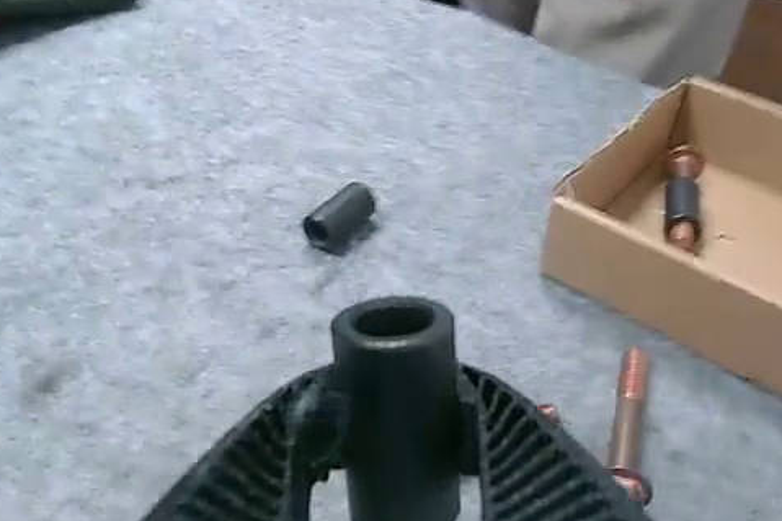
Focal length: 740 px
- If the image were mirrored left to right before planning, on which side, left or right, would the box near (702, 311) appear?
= left
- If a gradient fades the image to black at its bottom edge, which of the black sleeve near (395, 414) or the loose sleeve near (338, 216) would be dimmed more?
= the black sleeve
